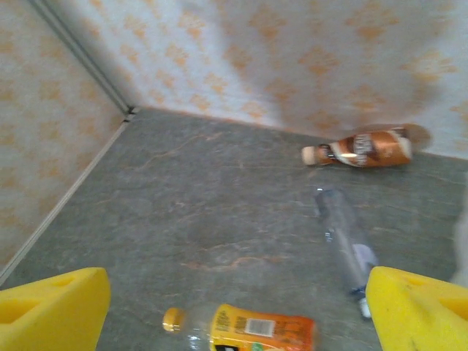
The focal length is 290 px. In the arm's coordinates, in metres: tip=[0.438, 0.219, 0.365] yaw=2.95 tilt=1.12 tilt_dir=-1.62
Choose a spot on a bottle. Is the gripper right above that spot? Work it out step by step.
Bottle: at (210, 327)
Where the gripper would land: below the picture
Gap right in the picture ≈ -0.123 m
Gap up in the picture ≈ 0.034 m
Picture right, in the arm's axes = (cos(yaw), sin(yaw)) = (cos(2.95), sin(2.95)) = (-0.982, 0.190)
Picture up, in the arm's axes = (-sin(yaw), cos(yaw)) = (-0.190, -0.982)
Move = gap right × picture right + gap up × picture up = -0.123 × (-0.982, 0.190) + 0.034 × (-0.190, -0.982) = (0.114, -0.057) m
New position = tip + move = (0.438, 0.219) + (0.114, -0.057) = (0.552, 0.162) m
Length of the move = √(0.114² + (-0.057)²) = 0.127 m
Lined up (within 0.02 m)? 0.127 ≥ 0.02, so no
